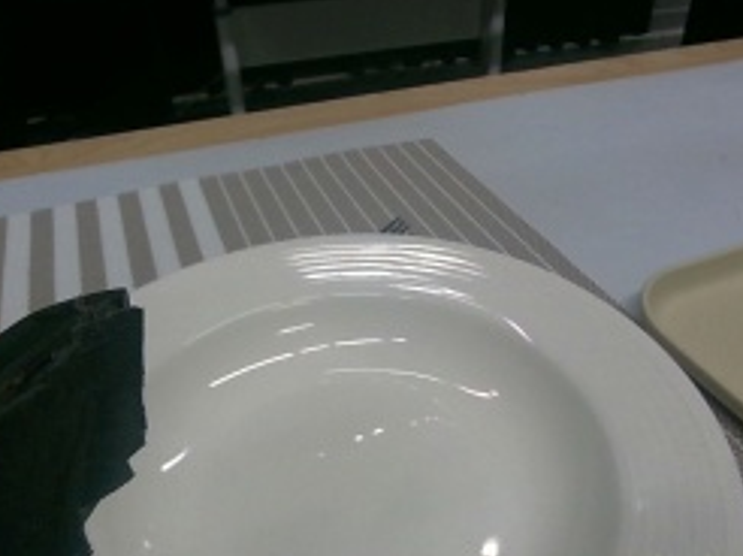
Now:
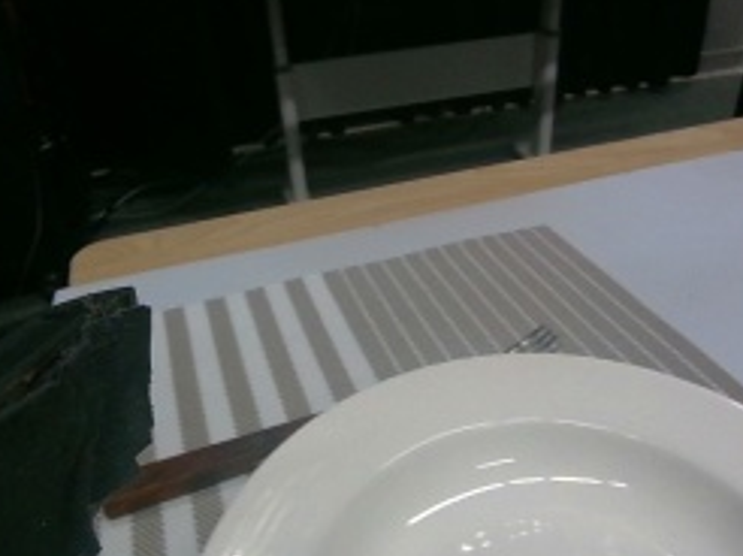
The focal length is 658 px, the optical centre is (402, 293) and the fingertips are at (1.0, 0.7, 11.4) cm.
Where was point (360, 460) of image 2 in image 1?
[176, 328]
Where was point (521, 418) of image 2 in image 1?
[347, 291]
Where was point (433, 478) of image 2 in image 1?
[246, 345]
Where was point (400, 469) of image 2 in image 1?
[213, 339]
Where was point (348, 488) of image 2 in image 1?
[159, 351]
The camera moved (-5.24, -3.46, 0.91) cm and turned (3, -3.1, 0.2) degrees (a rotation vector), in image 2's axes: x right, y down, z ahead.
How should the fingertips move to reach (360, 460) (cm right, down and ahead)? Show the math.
Match in image 1: (176, 328)
Lens distortion: small
With the camera's turn undone = (176, 328) rotated by (-3, 3.1, -0.2) degrees = (214, 363)
Parallax in x = 214 − 360 = -146 px
Pixels from centre = 214 − 402 = -188 px
Depth = (focal length × move right − pixels from centre × move ahead) ÷ parallax = (658 × (-5.24) − (-188) × 0.91) ÷ (-146) = (-3447.92 − (-171.08)) ÷ (-146) = -3276.84 ÷ (-146) = 22.4 cm
Right of the camera = (x − centre x) × depth ÷ focal length = (360 − 402) × 22.4 ÷ 658 = -1.4 cm
Down from the camera = (y − centre y) × depth ÷ focal length = (460 − 293) × 22.4 ÷ 658 = 5.7 cm
From the fingertips = (right, down, depth) − fingertips = (-1.4, 5.7, 22.4) − (1.0, 0.7, 11.4) = (-2.4, 5.0, 11.0) cm
Between the fingers? no
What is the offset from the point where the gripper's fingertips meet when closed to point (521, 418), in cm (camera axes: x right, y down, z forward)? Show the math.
Match in image 1: (347, 291)
Lens distortion: small
With the camera's turn undone = (347, 291) rotated by (-3, 3.1, -0.2) degrees = (383, 326)
Parallax in x = 383 − 521 = -138 px
Pixels from centre = 383 − 402 = -19 px
Depth = (focal length × move right − pixels from centre × move ahead) ÷ parallax = (658 × (-5.24) − (-19) × 0.91) ÷ (-138) = (-3447.92 − (-17.29)) ÷ (-138) = -3430.63 ÷ (-138) = 24.9 cm
Right of the camera = (x − centre x) × depth ÷ focal length = (521 − 402) × 24.9 ÷ 658 = 4.5 cm
Down from the camera = (y − centre y) × depth ÷ focal length = (418 − 293) × 24.9 ÷ 658 = 4.7 cm
From the fingertips = (right, down, depth) − fingertips = (4.5, 4.7, 24.9) − (1.0, 0.7, 11.4) = (3.5, 4.0, 13.5) cm
Between the fingers? no
